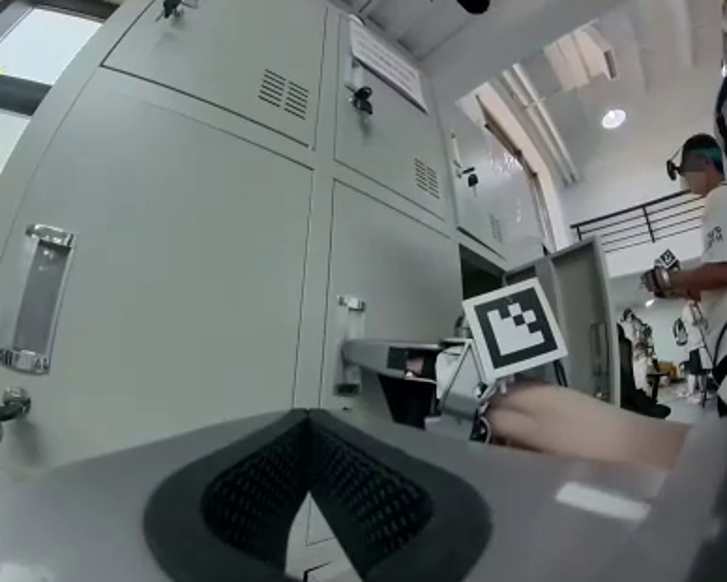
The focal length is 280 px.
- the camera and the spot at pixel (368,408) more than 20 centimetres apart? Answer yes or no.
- yes
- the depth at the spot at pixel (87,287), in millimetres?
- 148 millimetres
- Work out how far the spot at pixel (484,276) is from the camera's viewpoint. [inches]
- 27.5 inches
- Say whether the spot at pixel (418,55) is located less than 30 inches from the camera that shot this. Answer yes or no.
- no
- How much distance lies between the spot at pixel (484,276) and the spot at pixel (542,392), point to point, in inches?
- 20.5 inches
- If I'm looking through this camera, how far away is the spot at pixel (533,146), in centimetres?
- 457.6 centimetres
